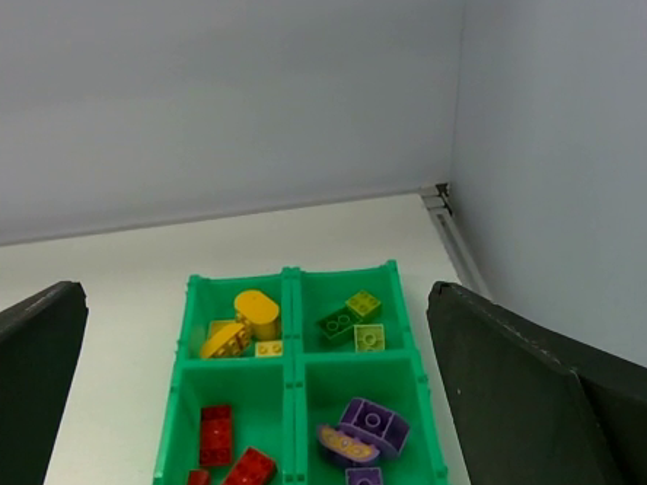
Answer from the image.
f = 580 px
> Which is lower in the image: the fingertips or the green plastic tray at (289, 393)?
The green plastic tray at (289, 393).
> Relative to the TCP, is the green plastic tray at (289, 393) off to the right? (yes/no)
Yes.
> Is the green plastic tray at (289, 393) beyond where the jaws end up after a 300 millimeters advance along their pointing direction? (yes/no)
No.
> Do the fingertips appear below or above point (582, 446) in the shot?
Above.
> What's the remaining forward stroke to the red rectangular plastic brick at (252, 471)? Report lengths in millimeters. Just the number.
86
